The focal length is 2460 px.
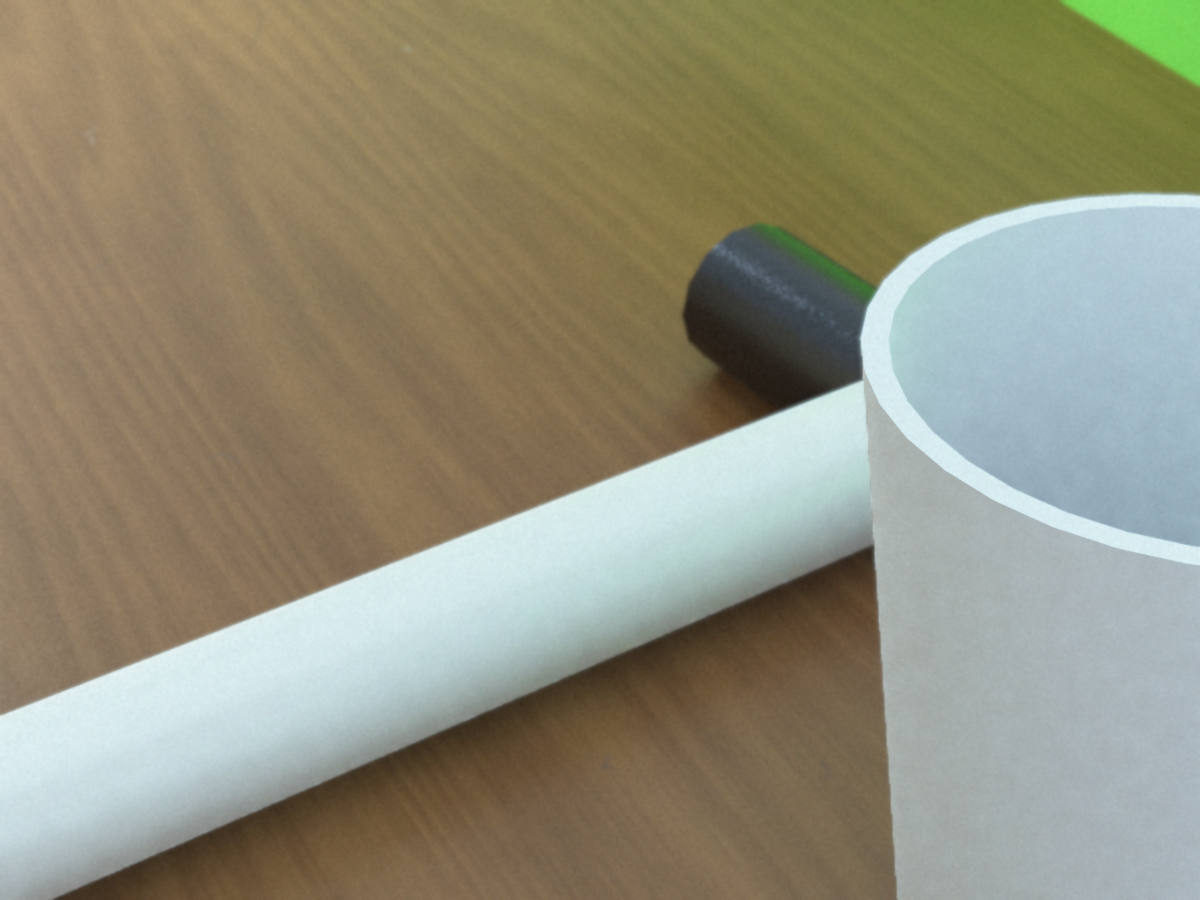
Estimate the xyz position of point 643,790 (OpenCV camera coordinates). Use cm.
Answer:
(0.6, 4.8, 34.9)

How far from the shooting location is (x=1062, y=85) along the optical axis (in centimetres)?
54.6

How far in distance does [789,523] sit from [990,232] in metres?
0.095

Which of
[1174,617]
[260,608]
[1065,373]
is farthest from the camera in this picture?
[260,608]

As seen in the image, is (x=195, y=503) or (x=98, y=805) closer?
(x=98, y=805)

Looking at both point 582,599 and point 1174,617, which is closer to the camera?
point 1174,617

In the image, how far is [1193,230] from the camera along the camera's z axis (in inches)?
11.55

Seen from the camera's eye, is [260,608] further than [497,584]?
Yes

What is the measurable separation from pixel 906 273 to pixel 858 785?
99 millimetres

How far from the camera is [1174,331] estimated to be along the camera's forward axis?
0.299 metres

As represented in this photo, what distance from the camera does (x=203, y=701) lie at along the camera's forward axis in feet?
1.073

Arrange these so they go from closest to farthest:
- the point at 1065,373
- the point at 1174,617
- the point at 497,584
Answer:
the point at 1174,617, the point at 1065,373, the point at 497,584

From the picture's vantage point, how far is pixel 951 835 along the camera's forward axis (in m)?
0.276

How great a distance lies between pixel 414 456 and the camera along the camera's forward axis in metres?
0.420

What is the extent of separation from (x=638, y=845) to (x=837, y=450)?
7.4 cm

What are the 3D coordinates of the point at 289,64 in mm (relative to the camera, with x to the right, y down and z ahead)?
(-70, -87, 553)

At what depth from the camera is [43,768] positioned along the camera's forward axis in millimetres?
316

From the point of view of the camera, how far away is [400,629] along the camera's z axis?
0.341 meters

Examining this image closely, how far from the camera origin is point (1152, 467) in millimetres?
308

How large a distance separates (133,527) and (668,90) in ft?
0.628

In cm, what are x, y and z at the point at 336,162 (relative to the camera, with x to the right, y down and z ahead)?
(-5.5, -6.0, 51.2)

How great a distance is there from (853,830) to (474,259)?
0.174 m

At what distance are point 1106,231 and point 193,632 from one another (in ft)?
0.522
